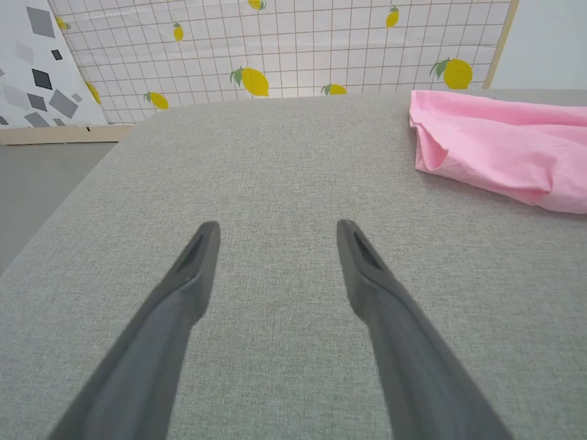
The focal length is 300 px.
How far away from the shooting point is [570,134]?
0.899 feet

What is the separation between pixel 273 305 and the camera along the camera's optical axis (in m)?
0.20

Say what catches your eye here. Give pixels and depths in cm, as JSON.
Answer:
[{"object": "lemon-patterned panel", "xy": [268, 48], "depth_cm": 82.6}]

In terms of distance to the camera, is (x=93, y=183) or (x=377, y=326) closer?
(x=377, y=326)

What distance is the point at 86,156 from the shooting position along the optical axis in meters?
1.04

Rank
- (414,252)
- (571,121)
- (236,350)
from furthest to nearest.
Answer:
(571,121) → (414,252) → (236,350)

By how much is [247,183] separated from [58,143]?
1284 mm

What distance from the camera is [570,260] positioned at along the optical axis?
0.21 meters

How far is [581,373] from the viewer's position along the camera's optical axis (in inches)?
6.67

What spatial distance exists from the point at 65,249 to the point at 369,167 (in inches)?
11.49

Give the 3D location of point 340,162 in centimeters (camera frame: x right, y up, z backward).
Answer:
(4.6, 5.7, -29.5)

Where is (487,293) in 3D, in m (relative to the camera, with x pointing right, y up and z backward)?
(0.123, -0.047, -0.199)

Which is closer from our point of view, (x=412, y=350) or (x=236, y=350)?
(x=412, y=350)

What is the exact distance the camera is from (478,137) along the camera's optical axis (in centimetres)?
27.4

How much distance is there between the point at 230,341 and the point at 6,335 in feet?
0.57

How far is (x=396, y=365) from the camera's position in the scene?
66 mm

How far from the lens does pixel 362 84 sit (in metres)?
0.89

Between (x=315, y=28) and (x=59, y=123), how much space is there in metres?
1.00
